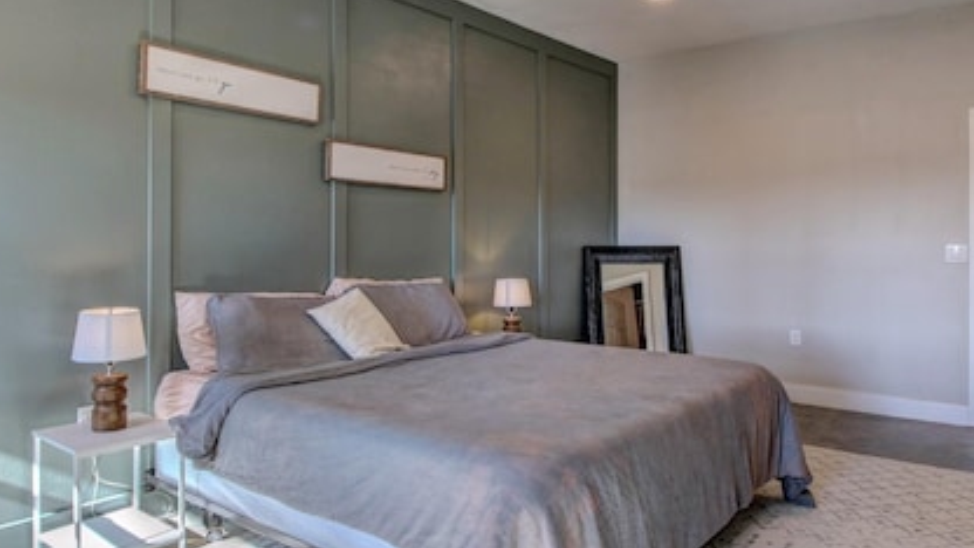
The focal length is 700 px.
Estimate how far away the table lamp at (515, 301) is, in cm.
470.7
